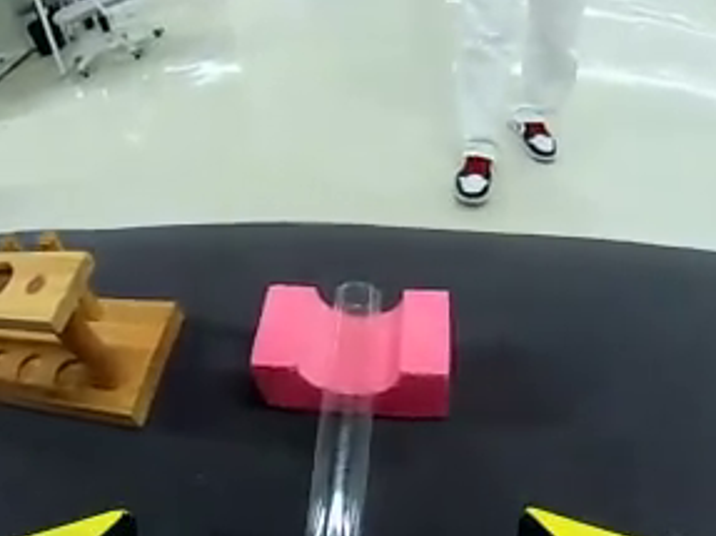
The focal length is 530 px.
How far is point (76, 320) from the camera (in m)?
0.202
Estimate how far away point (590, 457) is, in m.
0.206
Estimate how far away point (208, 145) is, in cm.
181.0
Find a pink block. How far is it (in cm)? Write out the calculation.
Location: (400, 357)
Edge pixels: (255, 348), (450, 355)
Size in pixels = √((450 - 255)² + (355 - 348)²) = 195 px
Real size ≈ 7.7 cm
Depth = focal length × real size / size in pixels = 530 × 7.7 / 195 = 20.9 cm
